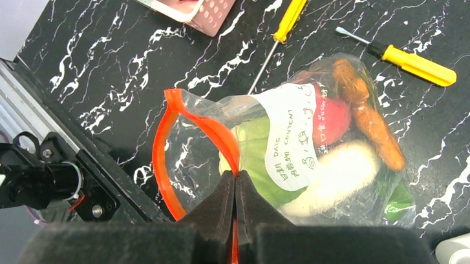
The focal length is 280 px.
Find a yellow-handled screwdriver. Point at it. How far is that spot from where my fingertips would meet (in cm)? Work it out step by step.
Where the fingertips would meet: at (235, 176), depth ~ 14.9 cm
Yellow-handled screwdriver: at (412, 63), depth ~ 32.5 cm
Forward = object depth - fingertip depth = 32.5 - 14.9 = 17.6 cm
Right of the fingertips ~ 20.5 cm
Down from the fingertips ~ -11.0 cm
Distance = sqrt(forward**2 + right**2 + down**2) = sqrt(17.6**2 + 20.5**2 + (-11.0)**2) = 29.2 cm
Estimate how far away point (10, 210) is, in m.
0.53
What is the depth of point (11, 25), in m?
0.55
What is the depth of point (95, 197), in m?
0.47
